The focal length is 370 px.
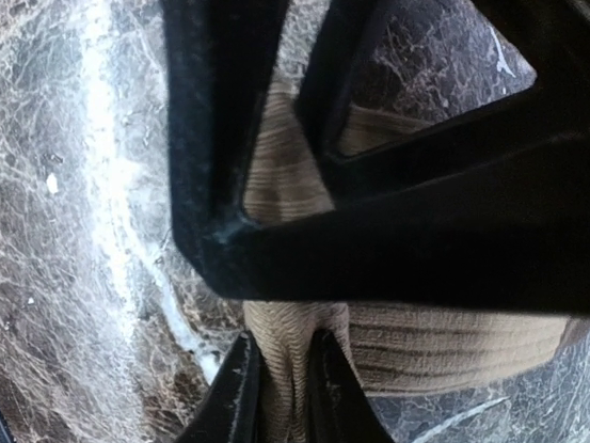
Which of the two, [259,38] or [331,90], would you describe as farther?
[331,90]

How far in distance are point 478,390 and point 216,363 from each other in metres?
0.09

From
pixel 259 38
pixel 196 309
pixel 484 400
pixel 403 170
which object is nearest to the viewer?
pixel 259 38

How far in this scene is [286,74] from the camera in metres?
0.09

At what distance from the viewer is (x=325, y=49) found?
67 millimetres

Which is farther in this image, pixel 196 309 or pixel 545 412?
pixel 545 412

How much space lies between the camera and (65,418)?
0.09 metres

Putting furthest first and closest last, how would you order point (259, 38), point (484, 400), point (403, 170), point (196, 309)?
point (484, 400) > point (196, 309) > point (403, 170) > point (259, 38)

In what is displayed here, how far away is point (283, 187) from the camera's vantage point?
0.08m

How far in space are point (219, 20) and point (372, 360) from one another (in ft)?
0.32

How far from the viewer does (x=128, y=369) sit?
90 millimetres

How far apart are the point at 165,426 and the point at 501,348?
0.359 feet

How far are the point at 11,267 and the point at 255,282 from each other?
79mm

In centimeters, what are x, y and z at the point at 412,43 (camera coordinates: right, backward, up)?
(3.4, -9.3, 5.1)

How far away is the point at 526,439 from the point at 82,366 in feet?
0.59

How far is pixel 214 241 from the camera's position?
0.05 metres

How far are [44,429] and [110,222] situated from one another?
0.08 meters

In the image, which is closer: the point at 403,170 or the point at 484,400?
the point at 403,170

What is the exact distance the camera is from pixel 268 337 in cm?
8.2

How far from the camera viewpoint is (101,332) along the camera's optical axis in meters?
0.09

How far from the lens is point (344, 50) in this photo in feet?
0.21

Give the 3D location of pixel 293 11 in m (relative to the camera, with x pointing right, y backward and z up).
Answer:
(0.000, -0.086, 0.055)

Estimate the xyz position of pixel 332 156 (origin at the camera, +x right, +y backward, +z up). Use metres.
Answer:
(0.008, -0.079, 0.014)
